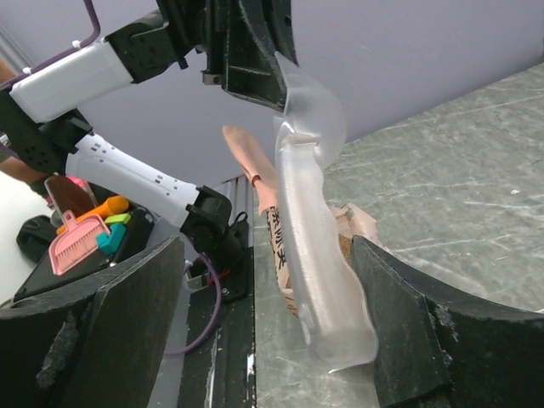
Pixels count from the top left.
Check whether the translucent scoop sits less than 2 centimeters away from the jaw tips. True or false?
false
